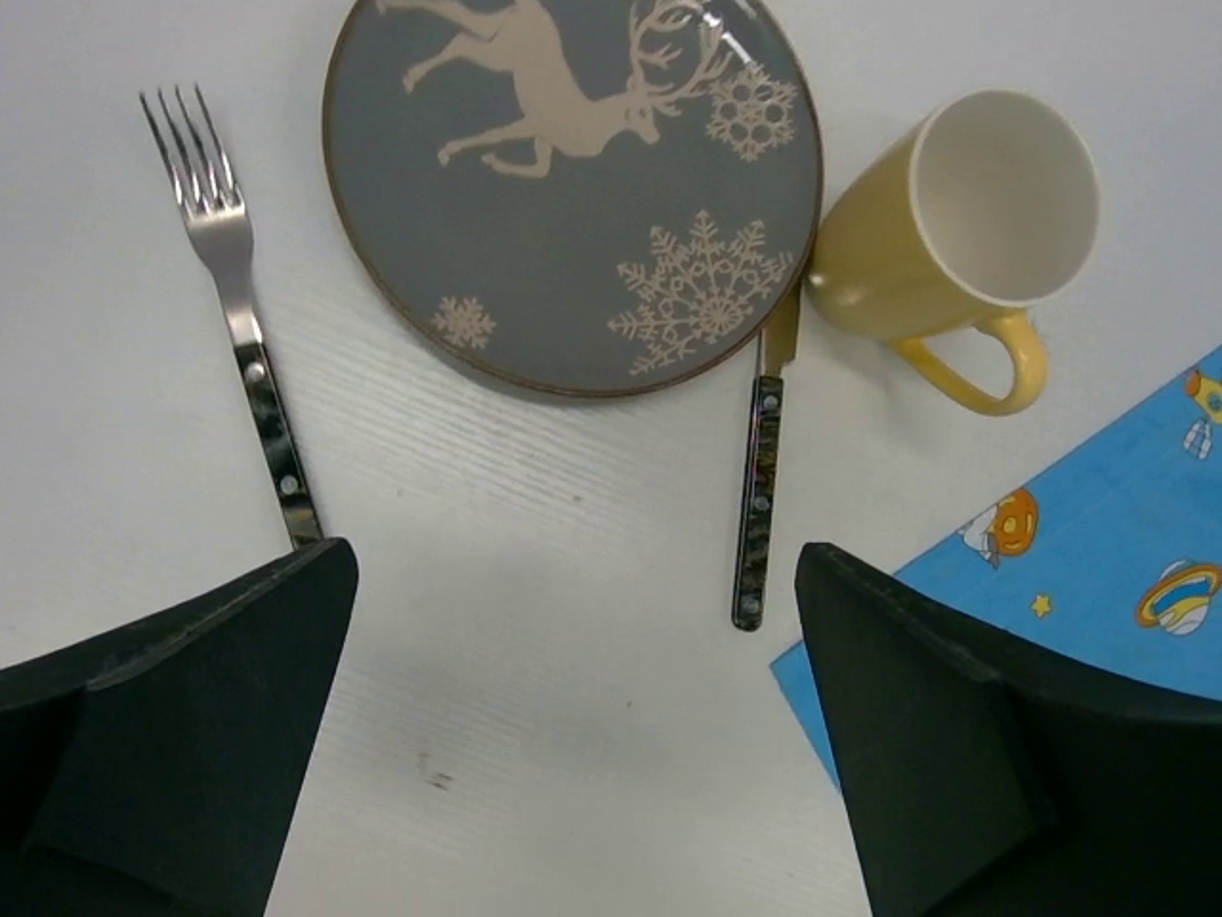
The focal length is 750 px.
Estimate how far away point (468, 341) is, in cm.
30.1
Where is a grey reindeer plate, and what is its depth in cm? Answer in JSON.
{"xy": [575, 182], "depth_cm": 32.5}
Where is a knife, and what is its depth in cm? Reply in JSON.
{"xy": [778, 339], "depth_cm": 34.5}
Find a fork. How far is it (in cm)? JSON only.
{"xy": [210, 199], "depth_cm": 29.8}
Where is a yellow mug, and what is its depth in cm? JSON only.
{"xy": [969, 224], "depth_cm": 30.4}
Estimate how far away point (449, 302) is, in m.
0.304
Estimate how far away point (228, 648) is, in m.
0.099
